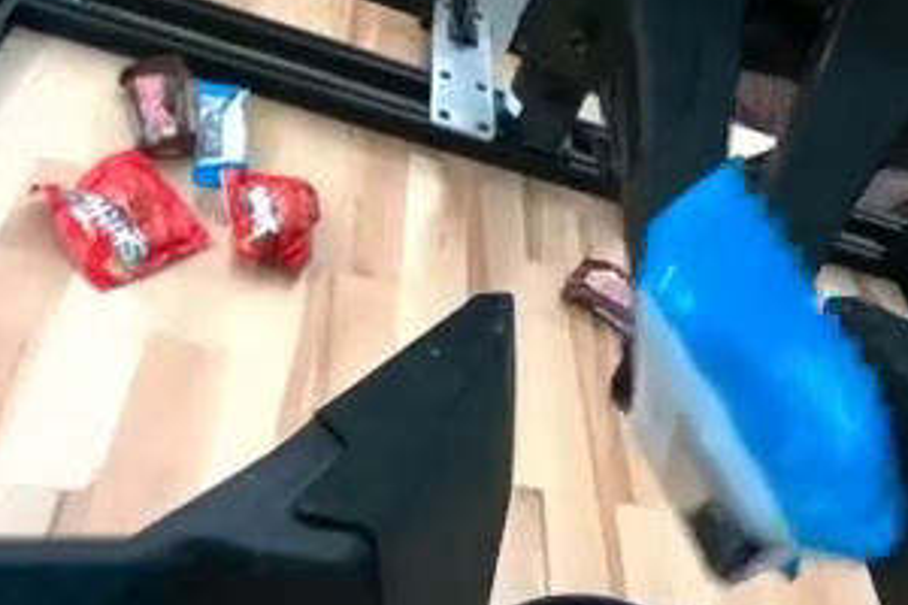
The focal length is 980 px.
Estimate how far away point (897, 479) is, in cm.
8.4
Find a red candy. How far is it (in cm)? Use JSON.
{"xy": [128, 222], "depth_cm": 54.1}
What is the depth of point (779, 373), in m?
0.081
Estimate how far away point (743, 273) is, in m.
0.086
